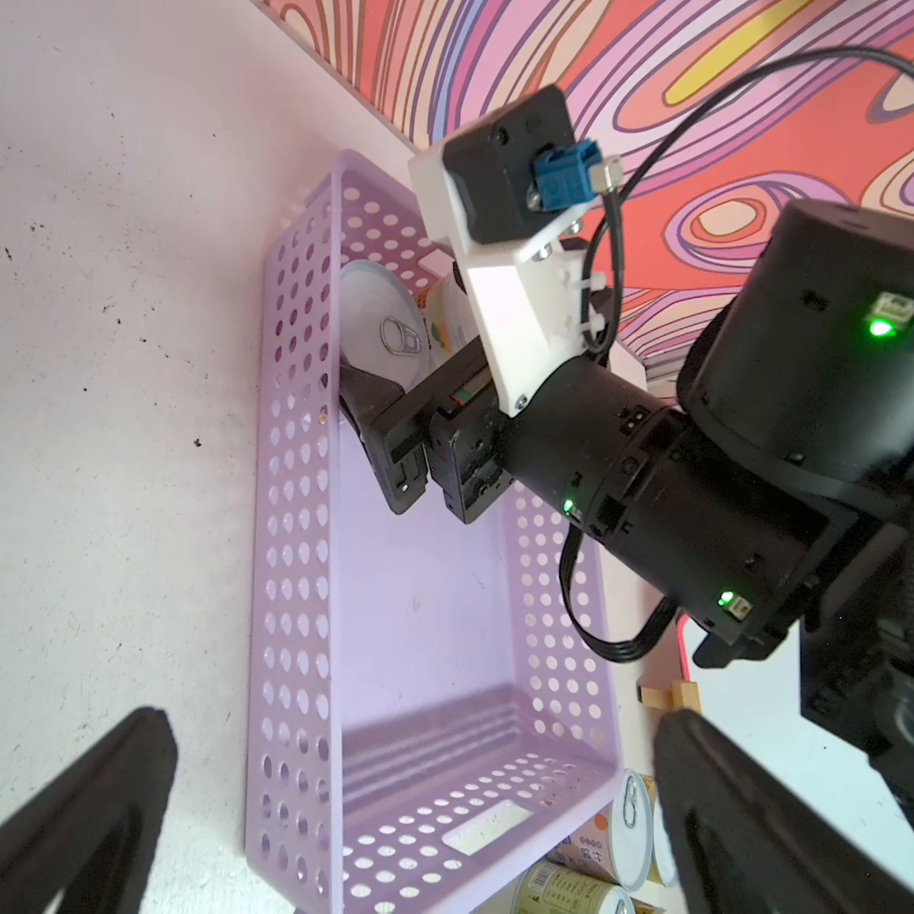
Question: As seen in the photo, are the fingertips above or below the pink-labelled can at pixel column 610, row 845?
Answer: Above

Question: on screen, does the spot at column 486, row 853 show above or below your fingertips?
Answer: Below

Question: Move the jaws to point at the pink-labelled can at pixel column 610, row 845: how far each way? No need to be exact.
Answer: Right: 143 mm, down: 318 mm

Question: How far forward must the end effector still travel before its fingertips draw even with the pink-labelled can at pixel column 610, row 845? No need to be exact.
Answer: Approximately 145 mm

